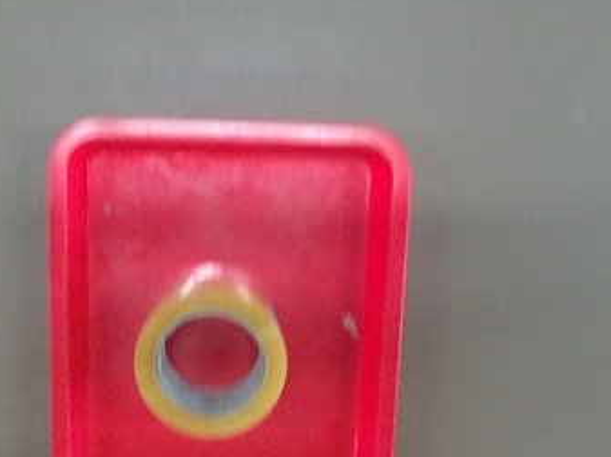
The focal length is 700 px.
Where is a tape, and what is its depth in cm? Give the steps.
Pixel: (196, 410)
Opposite edges: (211, 281), (211, 437)
Span in the image = 437 − 281 = 156 px
Physical span ≈ 11.5 cm
Distance from the camera = focal length × physical span / span in the image = 700 × 11.5 / 156 = 51.6 cm
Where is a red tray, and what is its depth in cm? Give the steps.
Pixel: (281, 220)
Opposite edges: (52, 330), (399, 338)
Span in the image = √((399 − 52)² + (338 − 330)²) = 347 px
Physical span ≈ 26.2 cm
Distance from the camera = focal length × physical span / span in the image = 700 × 26.2 / 347 = 52.9 cm
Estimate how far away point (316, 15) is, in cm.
52.1
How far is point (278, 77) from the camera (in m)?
0.53
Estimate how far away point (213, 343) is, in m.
0.56
